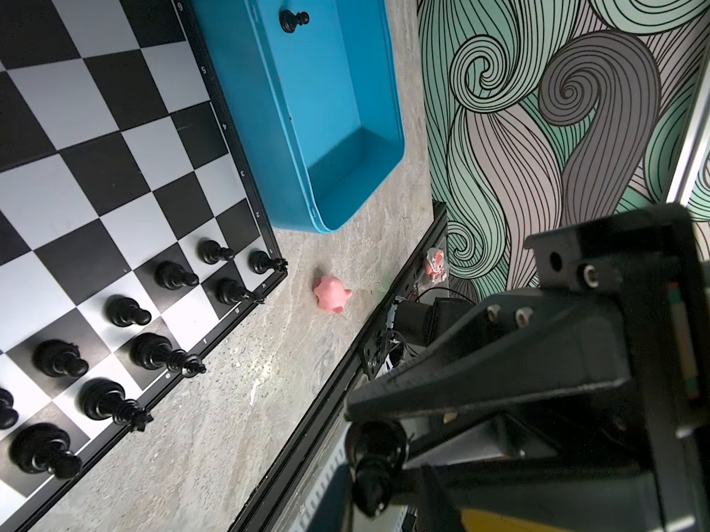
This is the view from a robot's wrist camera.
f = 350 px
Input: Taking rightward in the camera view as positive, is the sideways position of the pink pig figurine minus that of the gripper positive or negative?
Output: negative
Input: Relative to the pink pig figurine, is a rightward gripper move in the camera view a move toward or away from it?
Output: away from
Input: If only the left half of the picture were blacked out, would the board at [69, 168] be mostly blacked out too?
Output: yes
